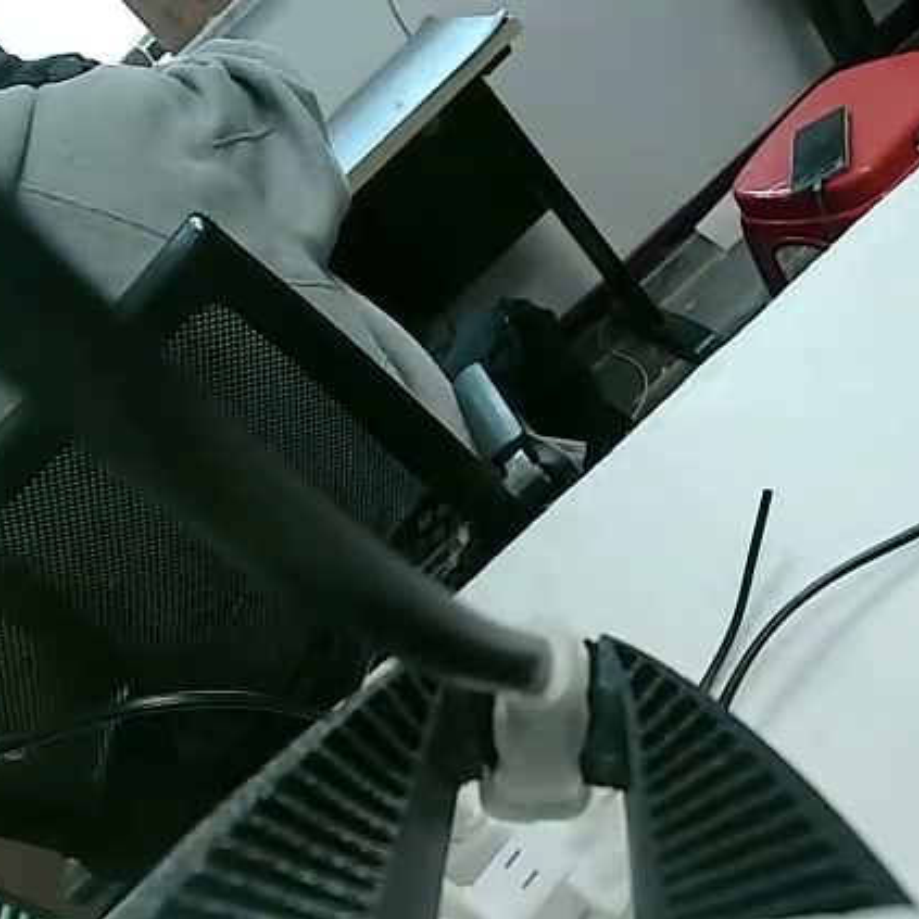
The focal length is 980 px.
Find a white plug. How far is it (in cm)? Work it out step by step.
Pixel: (537, 741)
Opposite edges: (494, 722), (587, 722)
Span in the image = 587 - 494 = 93 px
True span ≈ 1.2 cm
Depth = focal length * true span / span in the image = 980 * 1.2 / 93 = 12.6 cm
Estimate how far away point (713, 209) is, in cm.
204.0
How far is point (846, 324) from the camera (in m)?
0.407
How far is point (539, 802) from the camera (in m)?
0.127
